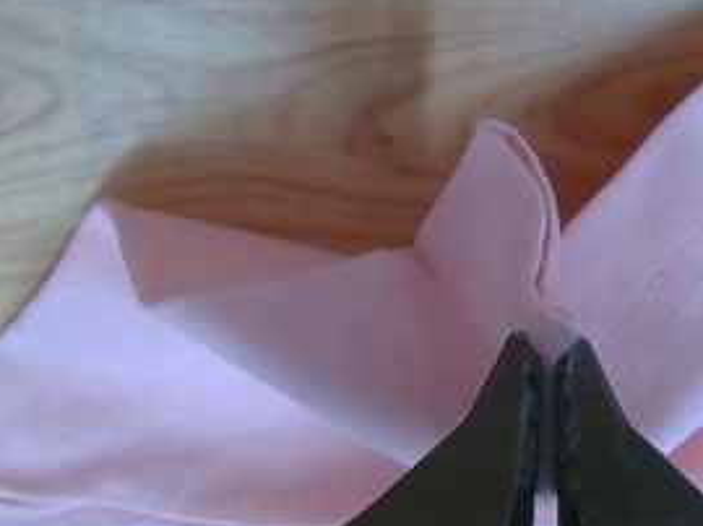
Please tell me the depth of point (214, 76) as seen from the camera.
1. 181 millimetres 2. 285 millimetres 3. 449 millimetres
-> 1
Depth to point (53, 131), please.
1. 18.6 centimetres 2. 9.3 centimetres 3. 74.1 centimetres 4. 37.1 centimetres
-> 1
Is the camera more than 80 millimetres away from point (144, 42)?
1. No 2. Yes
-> 2
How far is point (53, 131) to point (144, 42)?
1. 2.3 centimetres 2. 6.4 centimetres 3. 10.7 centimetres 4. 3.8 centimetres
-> 1
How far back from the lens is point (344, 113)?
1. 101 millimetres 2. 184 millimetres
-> 2
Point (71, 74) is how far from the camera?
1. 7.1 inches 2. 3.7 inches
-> 1
